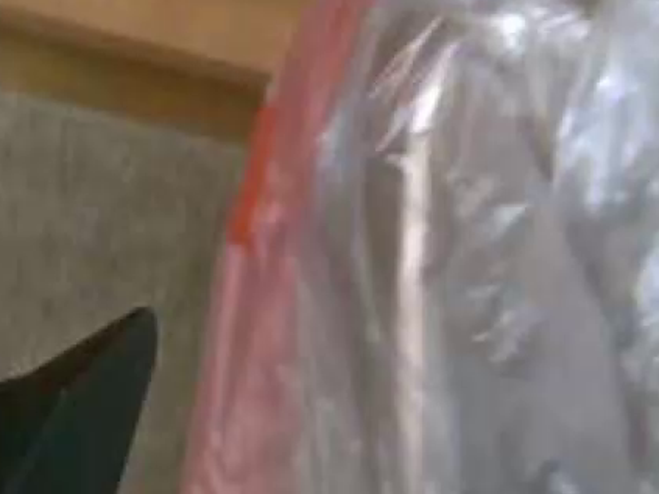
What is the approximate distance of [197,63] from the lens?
0.45m

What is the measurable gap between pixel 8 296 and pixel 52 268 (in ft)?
0.09

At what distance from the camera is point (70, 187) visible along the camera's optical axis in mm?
473

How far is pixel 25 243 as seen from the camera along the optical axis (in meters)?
0.45

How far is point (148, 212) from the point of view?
474mm

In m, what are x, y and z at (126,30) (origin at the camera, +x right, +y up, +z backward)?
(-0.113, 0.091, -0.448)

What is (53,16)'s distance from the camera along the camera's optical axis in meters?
0.44

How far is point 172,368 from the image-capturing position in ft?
1.43

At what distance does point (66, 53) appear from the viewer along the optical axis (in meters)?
0.47

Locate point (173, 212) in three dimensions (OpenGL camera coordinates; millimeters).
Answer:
(-93, 14, -476)

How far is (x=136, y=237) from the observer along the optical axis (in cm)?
46.5

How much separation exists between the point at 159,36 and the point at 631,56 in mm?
319

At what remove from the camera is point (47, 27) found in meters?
0.45

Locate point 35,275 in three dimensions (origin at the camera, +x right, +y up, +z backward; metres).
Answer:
(-0.166, -0.013, -0.447)
